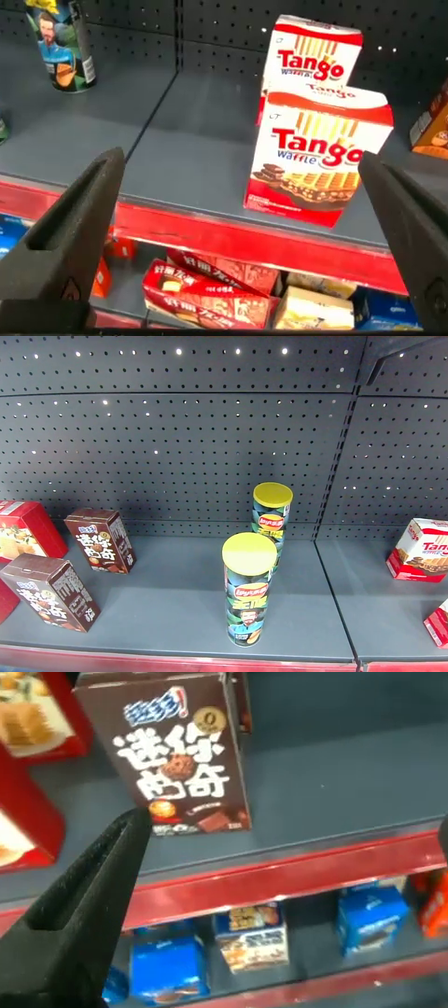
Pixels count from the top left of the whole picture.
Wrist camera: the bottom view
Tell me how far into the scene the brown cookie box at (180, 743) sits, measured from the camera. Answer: About 24.6cm.
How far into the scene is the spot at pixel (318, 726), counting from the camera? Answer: About 38.6cm.
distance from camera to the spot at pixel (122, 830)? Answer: About 11.4cm.
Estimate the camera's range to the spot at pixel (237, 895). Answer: About 31.5cm.
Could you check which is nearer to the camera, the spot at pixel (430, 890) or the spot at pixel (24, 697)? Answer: The spot at pixel (24, 697).
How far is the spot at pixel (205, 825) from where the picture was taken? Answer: About 31.0cm.
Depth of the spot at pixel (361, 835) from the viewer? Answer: About 30.2cm.
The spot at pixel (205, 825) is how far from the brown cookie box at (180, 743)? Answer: About 8.3cm.
